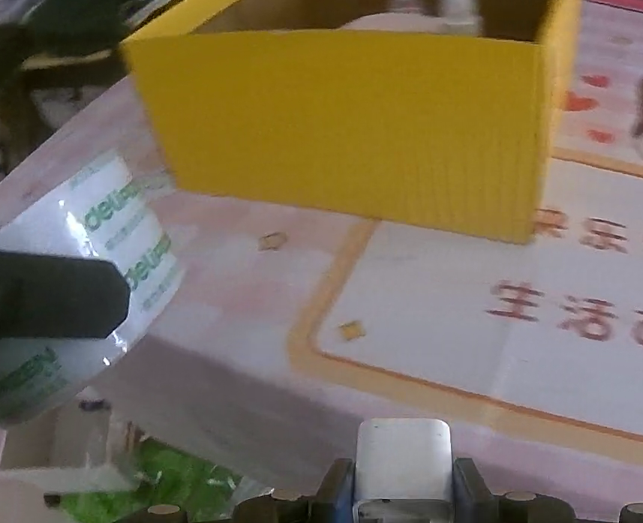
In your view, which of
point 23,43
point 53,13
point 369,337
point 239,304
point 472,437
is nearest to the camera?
point 472,437

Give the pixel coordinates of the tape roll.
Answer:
[145,237]

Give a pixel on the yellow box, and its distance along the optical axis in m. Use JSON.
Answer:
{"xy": [358, 125], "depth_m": 0.280}

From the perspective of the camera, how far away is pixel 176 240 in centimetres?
34.7

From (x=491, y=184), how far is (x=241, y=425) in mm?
180

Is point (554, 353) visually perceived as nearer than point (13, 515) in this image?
Yes

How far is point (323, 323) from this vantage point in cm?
27.8

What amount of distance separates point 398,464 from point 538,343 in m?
0.155

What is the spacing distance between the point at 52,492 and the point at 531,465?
1.144m

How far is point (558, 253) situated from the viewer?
0.925 feet

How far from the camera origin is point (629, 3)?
0.521 meters

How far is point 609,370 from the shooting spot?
8.94 inches

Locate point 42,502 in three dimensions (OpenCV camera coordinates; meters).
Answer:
(-0.650, 0.509, 1.063)

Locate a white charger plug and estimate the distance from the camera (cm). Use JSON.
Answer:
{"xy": [404, 477], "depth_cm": 11.2}

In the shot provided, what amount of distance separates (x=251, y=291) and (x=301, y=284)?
0.028 metres

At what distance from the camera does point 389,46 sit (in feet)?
0.782

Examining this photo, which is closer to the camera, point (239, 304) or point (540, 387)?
point (540, 387)

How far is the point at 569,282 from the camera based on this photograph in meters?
0.267

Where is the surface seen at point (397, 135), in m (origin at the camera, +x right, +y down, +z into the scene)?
(0.037, -0.064, 0.275)

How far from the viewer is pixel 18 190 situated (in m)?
0.452
